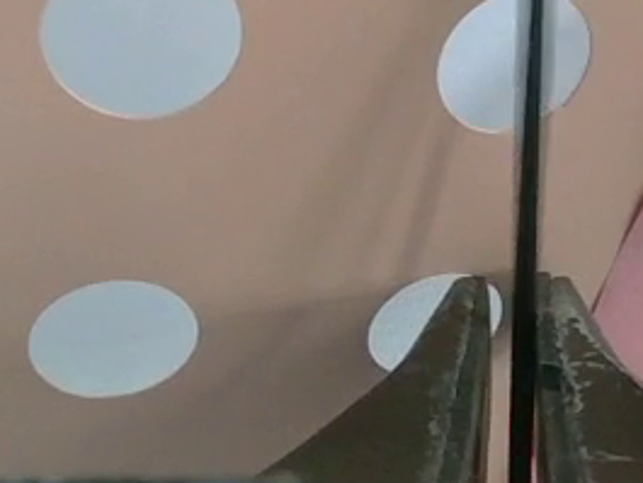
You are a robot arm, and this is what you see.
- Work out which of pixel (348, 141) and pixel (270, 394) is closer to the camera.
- pixel (348, 141)
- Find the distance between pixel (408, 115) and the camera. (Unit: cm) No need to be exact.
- 13 centimeters
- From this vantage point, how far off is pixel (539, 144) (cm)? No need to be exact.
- 14 centimeters
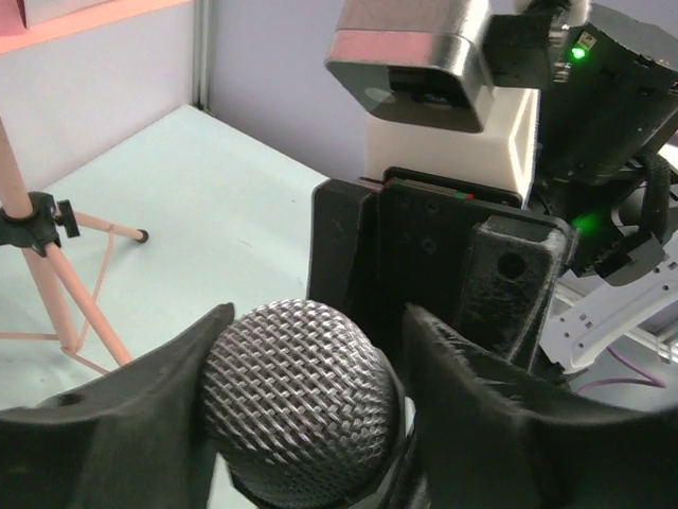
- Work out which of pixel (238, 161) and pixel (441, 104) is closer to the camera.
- pixel (441, 104)
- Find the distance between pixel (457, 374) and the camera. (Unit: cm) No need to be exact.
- 9 centimeters
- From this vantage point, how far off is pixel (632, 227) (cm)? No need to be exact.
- 24 centimeters
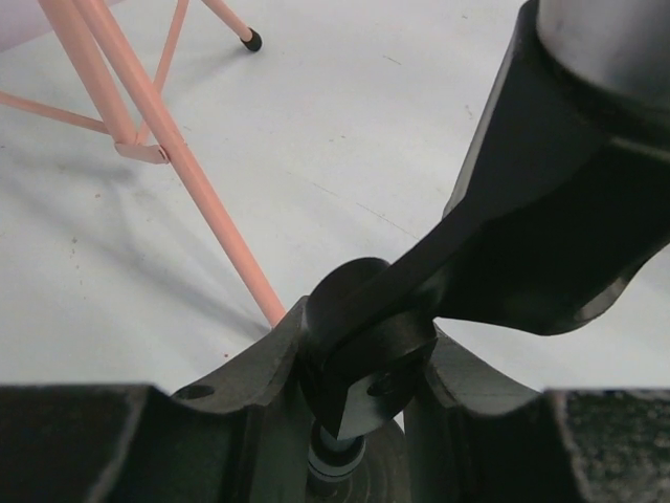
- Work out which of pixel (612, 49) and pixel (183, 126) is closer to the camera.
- pixel (612, 49)
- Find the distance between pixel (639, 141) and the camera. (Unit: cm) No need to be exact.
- 6 centimeters
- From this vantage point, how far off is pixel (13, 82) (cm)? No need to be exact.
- 48 centimeters
